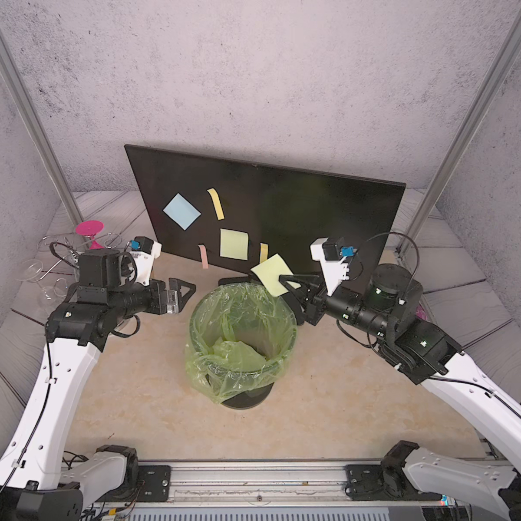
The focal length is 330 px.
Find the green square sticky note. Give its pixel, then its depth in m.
(234, 244), 0.829 m
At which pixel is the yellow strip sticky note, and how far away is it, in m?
(219, 212), 0.772 m
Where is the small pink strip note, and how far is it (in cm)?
(204, 258), 93.2 cm
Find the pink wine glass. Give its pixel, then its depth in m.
(90, 227), 0.910 m
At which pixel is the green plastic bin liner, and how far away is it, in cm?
(242, 334), 88.3 cm
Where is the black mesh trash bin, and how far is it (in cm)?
(241, 334), 88.4 cm
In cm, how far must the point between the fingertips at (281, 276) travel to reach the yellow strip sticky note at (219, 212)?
24.2
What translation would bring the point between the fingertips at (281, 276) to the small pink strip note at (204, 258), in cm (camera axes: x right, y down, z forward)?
-16.9, -4.7, 30.7
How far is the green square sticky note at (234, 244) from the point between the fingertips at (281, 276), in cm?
23.5
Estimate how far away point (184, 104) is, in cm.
87.8
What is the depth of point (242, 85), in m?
0.842
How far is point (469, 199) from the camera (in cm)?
92.2
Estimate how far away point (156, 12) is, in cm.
72.9
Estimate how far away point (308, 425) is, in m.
0.836
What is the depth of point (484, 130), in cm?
86.9
